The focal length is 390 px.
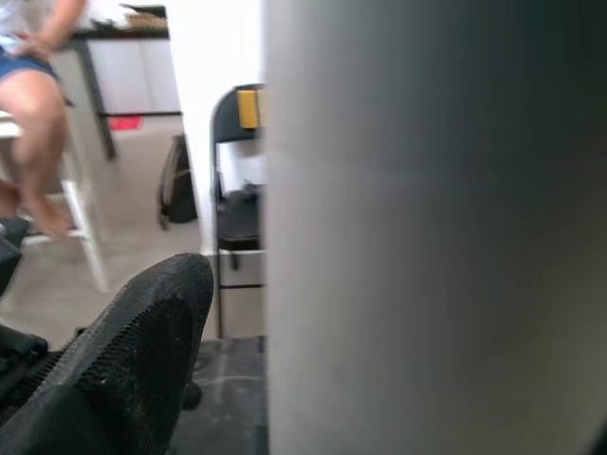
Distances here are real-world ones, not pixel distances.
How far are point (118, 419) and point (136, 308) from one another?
0.018 metres

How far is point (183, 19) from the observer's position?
94.5cm

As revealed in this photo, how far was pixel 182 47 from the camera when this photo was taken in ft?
3.212

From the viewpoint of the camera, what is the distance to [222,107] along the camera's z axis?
99.8cm

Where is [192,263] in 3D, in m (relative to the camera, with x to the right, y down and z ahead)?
(-0.027, 0.009, 0.091)

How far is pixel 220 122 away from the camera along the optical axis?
1016 mm

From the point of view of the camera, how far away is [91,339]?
0.199 feet

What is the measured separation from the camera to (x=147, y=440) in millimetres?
60

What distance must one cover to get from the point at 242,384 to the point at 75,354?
27.0 cm

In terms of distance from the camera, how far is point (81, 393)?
0.181 feet

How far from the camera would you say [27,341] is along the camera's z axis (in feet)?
0.621

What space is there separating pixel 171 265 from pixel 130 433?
36mm

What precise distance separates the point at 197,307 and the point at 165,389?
0.057 feet

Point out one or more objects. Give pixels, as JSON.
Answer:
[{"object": "person", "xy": [39, 113]}]

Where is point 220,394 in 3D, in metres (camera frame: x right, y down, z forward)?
(-0.068, 0.131, 0.298)
